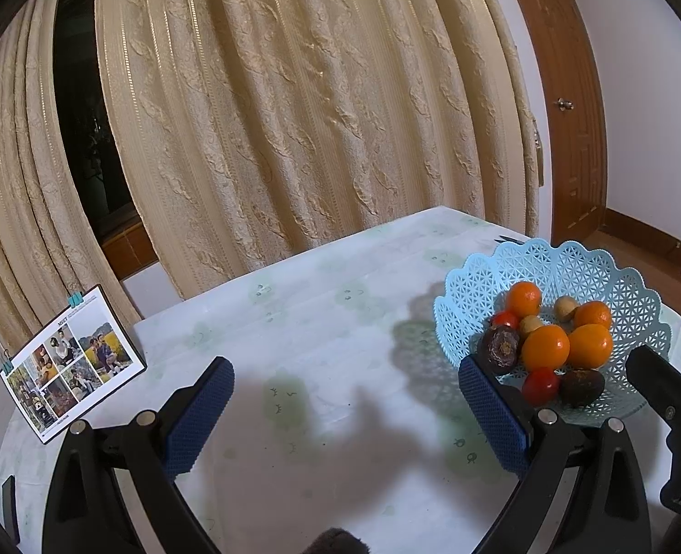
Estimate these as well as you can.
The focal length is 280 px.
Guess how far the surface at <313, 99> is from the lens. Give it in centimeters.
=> 55.9
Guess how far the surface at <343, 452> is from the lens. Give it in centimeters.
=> 17.9
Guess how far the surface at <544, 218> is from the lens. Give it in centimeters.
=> 112.8
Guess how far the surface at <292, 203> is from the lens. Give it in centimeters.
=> 58.4
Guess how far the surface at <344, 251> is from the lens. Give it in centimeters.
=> 45.4
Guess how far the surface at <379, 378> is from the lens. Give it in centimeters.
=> 23.2
